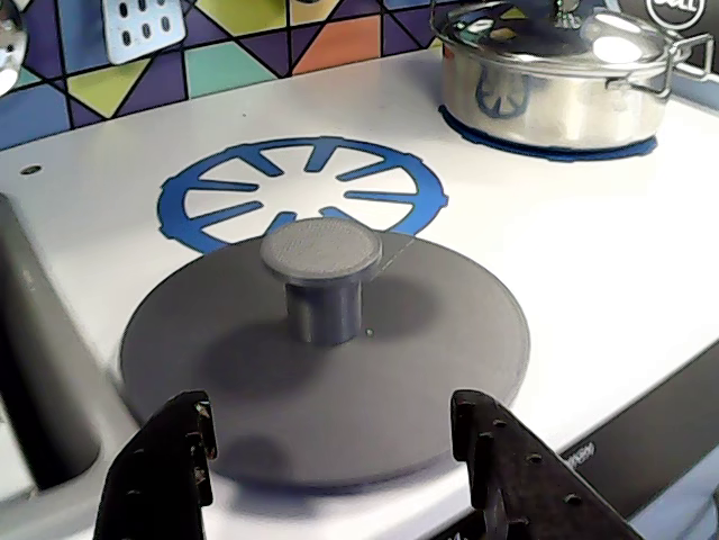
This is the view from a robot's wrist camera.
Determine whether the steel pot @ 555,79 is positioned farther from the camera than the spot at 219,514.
Yes.
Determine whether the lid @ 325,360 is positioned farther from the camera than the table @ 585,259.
No.
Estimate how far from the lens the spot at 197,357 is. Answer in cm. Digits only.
16.0
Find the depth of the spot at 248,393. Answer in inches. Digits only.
5.9
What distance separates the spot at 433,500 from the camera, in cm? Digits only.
13.0
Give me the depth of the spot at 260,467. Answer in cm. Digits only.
13.3
